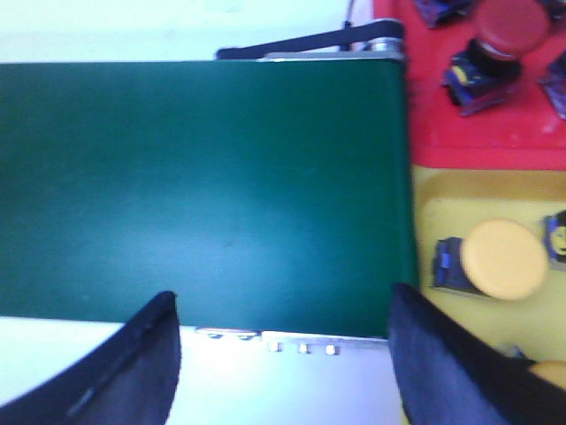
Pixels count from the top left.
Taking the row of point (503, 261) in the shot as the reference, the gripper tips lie below it.
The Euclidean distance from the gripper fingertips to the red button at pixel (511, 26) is 8.3 inches.
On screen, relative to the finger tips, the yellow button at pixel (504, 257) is higher.
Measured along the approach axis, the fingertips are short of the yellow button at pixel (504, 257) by 3.4 inches.
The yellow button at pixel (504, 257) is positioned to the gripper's right.
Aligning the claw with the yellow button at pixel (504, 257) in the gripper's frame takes 4.0 inches right and 1.0 inches down.
